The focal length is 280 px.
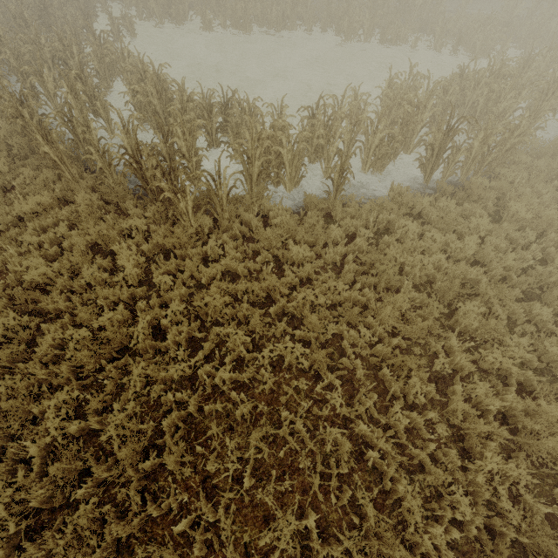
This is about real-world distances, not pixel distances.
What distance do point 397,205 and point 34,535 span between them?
862 cm

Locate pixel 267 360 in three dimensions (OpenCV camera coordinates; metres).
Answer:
(-0.19, 1.35, 4.61)

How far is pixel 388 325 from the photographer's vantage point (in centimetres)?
528

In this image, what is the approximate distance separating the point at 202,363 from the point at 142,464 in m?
1.62

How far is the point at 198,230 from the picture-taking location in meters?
6.28

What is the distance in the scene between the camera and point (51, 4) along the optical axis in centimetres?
1191

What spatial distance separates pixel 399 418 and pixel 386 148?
263 inches

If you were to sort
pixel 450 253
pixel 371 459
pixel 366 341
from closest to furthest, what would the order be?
pixel 371 459
pixel 366 341
pixel 450 253

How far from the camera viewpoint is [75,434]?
414 cm

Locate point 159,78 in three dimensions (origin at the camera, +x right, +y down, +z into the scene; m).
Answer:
(-3.90, -6.54, 9.08)

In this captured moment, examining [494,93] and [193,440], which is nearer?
[193,440]

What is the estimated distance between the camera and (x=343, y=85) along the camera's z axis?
506 inches

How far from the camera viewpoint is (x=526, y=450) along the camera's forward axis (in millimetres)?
4266

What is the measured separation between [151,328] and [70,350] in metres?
1.27

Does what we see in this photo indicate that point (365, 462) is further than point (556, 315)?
No

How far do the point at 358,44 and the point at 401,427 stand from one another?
19517mm

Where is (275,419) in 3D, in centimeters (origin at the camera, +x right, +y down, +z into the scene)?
(-6, 227, 450)

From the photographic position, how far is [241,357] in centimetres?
504

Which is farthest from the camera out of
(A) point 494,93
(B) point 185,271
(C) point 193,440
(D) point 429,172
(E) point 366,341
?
(A) point 494,93

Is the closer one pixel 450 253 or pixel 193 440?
pixel 193 440

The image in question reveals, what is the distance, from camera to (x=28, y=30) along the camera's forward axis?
1096 centimetres

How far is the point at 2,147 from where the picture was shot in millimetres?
7574

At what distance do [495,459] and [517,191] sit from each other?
23.6ft
